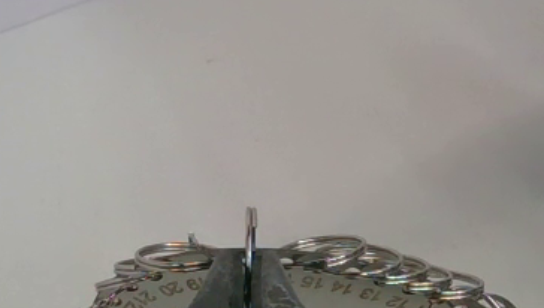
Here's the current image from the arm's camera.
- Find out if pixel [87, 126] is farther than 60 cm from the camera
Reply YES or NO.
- NO
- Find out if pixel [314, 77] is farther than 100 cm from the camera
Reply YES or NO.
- NO
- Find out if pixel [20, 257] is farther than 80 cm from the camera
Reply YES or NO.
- NO
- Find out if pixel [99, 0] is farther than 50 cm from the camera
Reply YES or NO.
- YES
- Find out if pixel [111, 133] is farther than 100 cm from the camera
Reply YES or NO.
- NO
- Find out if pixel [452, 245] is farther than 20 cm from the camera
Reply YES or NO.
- YES
